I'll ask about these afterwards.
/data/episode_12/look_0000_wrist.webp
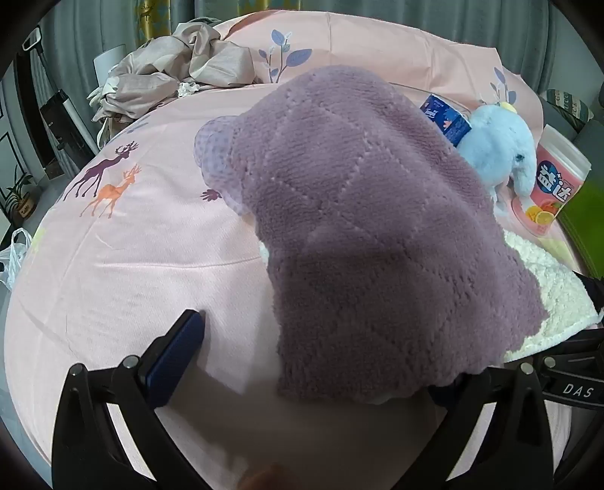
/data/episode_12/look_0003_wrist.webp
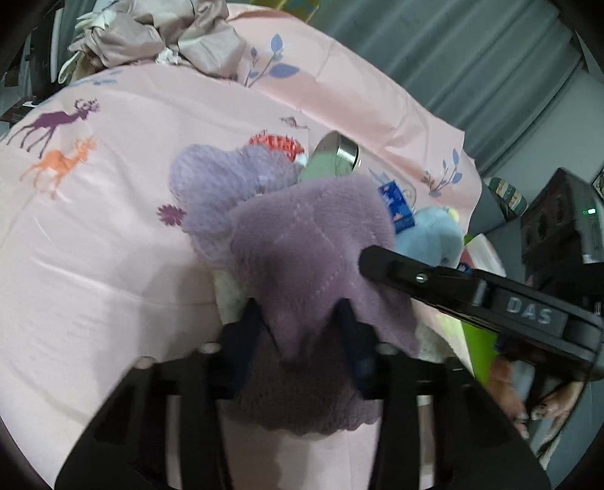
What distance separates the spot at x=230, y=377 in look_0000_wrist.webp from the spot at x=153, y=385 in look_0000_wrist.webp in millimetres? 44
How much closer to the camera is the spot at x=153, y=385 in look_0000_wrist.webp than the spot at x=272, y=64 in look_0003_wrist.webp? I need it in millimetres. 291
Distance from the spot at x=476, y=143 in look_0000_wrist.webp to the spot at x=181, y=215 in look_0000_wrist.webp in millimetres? 238
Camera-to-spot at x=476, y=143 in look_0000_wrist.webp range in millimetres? 126
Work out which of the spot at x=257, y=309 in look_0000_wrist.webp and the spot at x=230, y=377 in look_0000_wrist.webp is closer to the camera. spot at x=230, y=377 in look_0000_wrist.webp
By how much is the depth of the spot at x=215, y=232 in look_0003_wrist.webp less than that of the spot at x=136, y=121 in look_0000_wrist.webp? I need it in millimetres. 168
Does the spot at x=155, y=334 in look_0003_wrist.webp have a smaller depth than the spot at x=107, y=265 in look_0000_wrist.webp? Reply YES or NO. YES
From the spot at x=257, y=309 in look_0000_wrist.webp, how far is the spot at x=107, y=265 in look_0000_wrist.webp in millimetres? 126
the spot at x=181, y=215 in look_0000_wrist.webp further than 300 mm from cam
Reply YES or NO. NO
